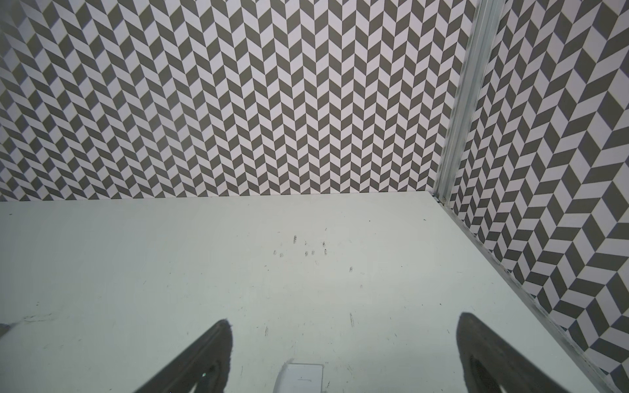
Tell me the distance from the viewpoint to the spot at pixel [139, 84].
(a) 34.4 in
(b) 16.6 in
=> b
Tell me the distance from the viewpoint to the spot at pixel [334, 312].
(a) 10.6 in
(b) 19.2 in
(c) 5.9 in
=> a
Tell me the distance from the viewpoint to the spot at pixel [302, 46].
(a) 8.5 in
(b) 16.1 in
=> b
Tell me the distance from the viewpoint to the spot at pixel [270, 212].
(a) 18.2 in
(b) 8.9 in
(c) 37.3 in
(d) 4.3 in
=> a
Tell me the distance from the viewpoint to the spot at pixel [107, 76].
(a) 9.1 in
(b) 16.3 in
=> b
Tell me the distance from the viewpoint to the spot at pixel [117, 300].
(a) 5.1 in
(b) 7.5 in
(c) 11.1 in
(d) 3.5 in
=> c
